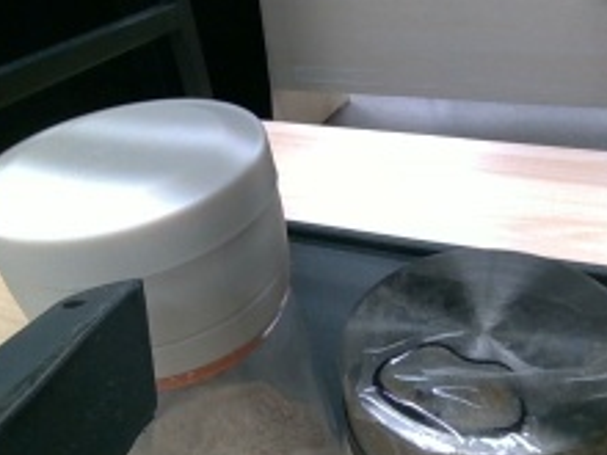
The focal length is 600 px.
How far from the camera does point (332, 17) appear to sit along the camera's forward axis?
1952mm

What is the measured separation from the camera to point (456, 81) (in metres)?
1.84

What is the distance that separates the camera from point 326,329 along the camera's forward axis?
0.35 metres

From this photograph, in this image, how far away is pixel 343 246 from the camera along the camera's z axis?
1.373 ft

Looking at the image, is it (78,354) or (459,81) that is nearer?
(78,354)

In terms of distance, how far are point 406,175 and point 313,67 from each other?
5.347 feet

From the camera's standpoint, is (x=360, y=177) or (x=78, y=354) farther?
(x=360, y=177)

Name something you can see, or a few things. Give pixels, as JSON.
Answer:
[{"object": "taller white-lidded glass jar", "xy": [147, 230]}, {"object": "metal-lidded glass jar", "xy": [492, 390]}]

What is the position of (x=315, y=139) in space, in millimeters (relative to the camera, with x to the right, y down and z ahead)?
(14, -86, 599)

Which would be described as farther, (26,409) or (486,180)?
(486,180)

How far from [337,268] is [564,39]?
151.0 centimetres

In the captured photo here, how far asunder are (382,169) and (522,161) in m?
0.12

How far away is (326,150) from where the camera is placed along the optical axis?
576mm

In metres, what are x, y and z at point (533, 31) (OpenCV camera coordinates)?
(0.647, -0.549, 1.653)

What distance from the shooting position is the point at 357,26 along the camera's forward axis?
192.2 centimetres

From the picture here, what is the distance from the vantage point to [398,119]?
6.120 ft

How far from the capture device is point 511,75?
5.709ft

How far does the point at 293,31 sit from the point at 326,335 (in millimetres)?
1836
